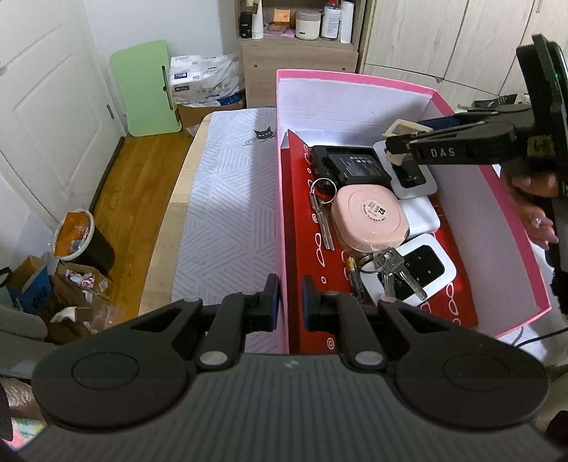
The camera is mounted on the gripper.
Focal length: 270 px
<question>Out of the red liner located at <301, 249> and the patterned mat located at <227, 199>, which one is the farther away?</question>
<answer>patterned mat</answer>
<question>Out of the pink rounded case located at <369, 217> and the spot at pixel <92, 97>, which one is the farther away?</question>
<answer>spot at pixel <92, 97></answer>
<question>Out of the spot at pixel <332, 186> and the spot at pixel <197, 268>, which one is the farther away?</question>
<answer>spot at pixel <332, 186></answer>
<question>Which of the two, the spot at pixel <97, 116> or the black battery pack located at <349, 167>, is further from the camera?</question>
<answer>spot at pixel <97, 116></answer>
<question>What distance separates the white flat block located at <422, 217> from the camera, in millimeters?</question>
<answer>261</answer>
